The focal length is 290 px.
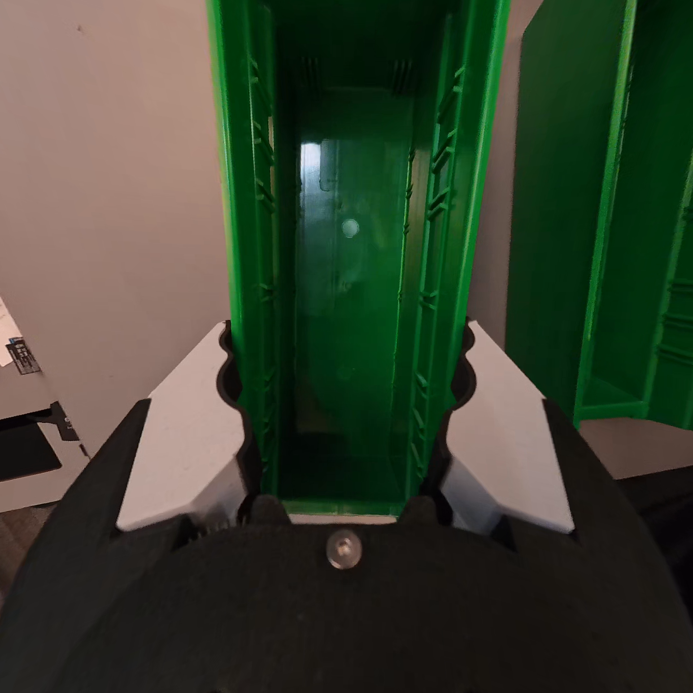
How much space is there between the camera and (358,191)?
183 millimetres

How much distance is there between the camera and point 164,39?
0.671 ft

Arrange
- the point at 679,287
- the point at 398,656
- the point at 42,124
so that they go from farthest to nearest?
the point at 42,124 > the point at 679,287 > the point at 398,656

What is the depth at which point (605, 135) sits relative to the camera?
0.14 metres

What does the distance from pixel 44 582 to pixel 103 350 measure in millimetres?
280

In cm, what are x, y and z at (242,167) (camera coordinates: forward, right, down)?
(11.5, -4.1, -7.1)

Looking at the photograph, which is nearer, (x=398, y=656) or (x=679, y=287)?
(x=398, y=656)

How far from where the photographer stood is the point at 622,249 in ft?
0.75

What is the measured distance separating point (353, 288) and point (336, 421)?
95 millimetres

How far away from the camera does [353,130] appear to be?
177 millimetres

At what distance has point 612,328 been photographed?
0.24 m

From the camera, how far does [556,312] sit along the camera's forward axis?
0.18m

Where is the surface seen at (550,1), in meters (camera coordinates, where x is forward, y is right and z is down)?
(0.170, 0.119, -0.202)

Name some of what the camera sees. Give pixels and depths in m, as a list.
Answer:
- green bin [349,262]: 0.191 m

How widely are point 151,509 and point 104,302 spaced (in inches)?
10.65

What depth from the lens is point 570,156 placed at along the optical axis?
16.2cm

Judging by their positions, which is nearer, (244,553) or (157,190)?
(244,553)

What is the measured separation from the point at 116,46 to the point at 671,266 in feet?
1.36
